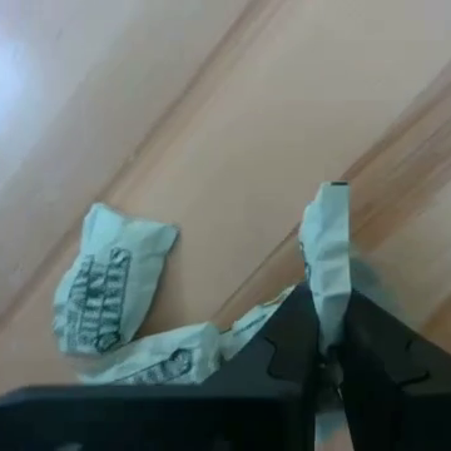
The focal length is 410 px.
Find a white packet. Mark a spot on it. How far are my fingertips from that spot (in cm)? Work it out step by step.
Where the fingertips would meet: pixel (325, 300), depth ≈ 11.0 cm
White packet: pixel (110, 281), depth ≈ 12.4 cm
Forward = object depth − fingertip depth = 12.4 − 11.0 = 1.4 cm
Right of the fingertips ≈ -6.4 cm
Down from the fingertips ≈ -0.3 cm
Straight-line distance = √(forward² + right² + down²) = √(1.4² + (-6.4)² + (-0.3)²) = 6.6 cm
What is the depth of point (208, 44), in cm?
12.2
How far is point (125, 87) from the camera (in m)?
0.130
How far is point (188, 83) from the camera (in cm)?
12.5
